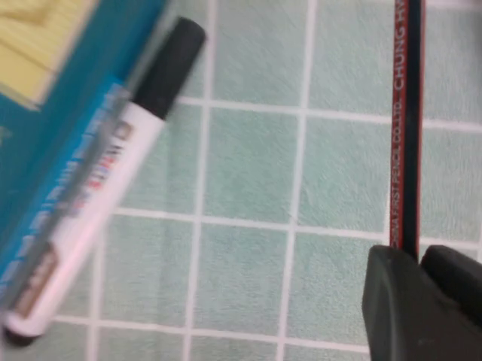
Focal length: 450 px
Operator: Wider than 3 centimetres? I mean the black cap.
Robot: no
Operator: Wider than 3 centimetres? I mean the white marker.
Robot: no
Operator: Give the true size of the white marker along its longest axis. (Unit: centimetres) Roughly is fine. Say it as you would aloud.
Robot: fifteen centimetres
